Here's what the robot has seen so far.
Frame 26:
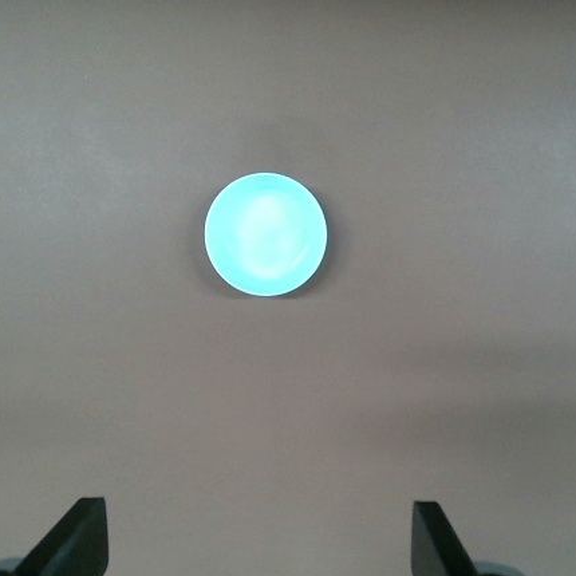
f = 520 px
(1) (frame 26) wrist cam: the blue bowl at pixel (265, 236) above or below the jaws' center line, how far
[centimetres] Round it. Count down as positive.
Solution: -11
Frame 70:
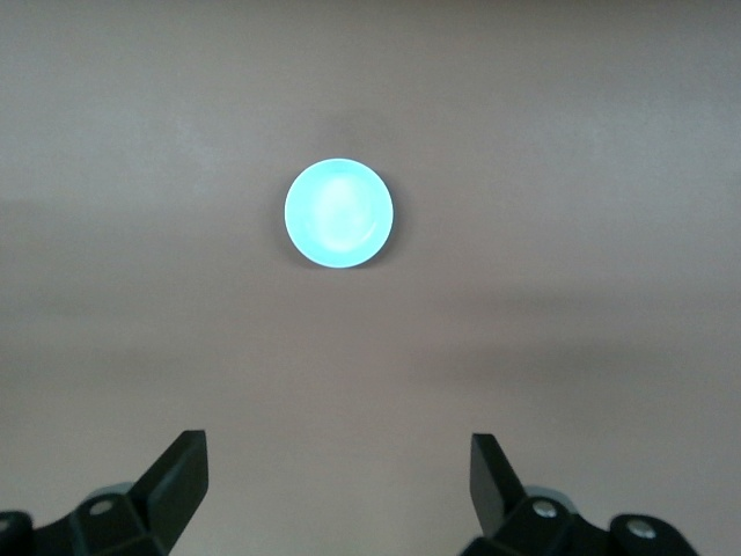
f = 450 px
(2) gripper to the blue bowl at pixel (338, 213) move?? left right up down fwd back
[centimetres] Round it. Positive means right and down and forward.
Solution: [-3, -9, 38]
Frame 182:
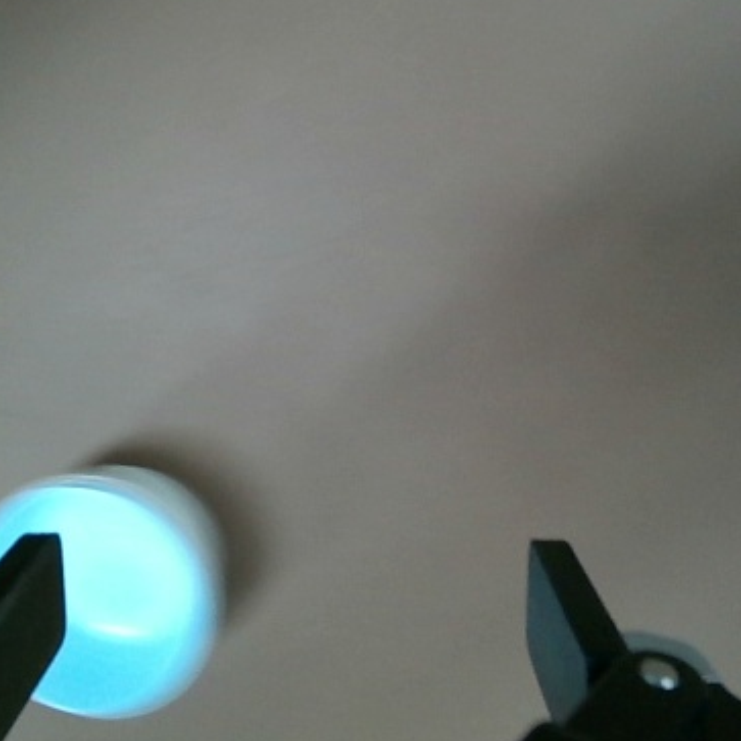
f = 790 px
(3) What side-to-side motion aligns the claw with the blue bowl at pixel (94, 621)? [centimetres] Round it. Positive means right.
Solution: -12
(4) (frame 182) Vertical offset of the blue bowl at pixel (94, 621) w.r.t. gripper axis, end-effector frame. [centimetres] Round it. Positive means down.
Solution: 16
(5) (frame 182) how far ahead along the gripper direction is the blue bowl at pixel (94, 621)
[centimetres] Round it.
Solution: 23
